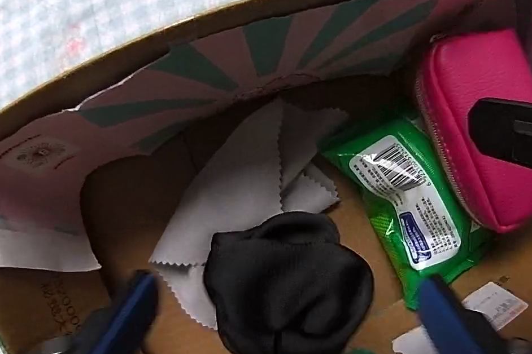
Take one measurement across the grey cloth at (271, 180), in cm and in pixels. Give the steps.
Physical size ≈ 13.9 cm
Opposite edges: (170, 288), (338, 110)
Size in pixels = sqrt((338 - 170)^2 + (288 - 110)^2) = 245 px
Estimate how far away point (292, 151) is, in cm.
18.9
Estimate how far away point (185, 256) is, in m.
0.172
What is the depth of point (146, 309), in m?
0.098
